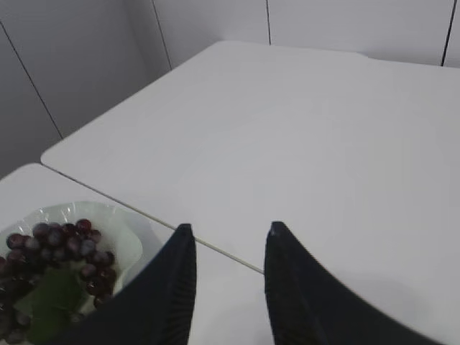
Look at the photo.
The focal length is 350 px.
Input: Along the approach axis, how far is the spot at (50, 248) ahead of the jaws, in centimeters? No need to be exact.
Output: ~25cm
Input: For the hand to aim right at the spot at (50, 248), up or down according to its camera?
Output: down
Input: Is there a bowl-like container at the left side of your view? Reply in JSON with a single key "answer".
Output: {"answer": "yes"}
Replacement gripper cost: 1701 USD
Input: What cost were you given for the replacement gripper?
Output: 1701 USD
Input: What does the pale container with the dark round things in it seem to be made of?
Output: Plastic or ceramic, by its look
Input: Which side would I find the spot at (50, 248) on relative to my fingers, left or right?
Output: left
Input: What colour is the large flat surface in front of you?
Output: The large flat surface is white.
